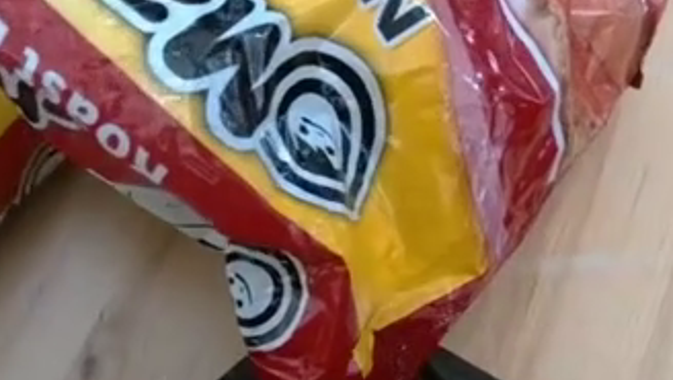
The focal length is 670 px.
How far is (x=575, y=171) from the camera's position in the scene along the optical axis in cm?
14.7

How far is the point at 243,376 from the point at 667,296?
10.0 cm

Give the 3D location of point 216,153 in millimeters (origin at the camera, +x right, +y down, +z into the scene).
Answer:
(-14, -4, 75)

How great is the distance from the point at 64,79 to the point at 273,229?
29 mm

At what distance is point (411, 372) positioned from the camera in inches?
3.39

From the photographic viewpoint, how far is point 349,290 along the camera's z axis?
0.255 ft

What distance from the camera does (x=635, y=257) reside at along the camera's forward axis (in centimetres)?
14.5

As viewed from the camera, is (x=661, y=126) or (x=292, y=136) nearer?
(x=292, y=136)

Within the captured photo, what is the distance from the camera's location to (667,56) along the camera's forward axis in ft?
0.535

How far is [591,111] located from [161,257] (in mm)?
78

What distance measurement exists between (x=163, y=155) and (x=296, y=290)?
0.85 inches

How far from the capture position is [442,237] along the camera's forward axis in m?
0.086

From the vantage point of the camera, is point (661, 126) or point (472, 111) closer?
point (472, 111)

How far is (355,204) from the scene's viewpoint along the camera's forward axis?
3.20 inches

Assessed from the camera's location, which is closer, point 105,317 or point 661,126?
point 105,317

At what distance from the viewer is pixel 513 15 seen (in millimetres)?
101

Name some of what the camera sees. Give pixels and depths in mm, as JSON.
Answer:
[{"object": "red-and-yellow roast beef packet", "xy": [300, 95], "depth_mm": 82}]

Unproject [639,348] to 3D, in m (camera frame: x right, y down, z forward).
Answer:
(0.062, 0.033, 0.139)
